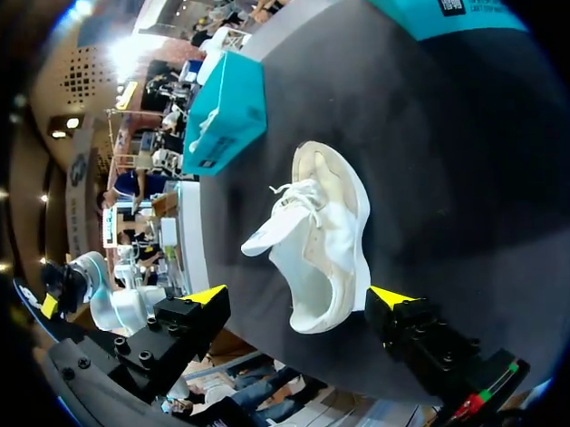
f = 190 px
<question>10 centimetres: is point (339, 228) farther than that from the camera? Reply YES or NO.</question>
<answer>YES</answer>
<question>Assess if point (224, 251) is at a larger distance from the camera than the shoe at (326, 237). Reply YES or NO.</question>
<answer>YES</answer>
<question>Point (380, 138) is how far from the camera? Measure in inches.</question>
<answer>Point (380, 138) sits about 9.8 inches away.</answer>
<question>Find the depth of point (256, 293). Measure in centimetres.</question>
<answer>It's 50.2 centimetres away.</answer>
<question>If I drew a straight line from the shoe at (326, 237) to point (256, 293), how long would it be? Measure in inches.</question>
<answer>I get 14.3 inches.</answer>
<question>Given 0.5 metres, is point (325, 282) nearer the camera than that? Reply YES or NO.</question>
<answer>YES</answer>
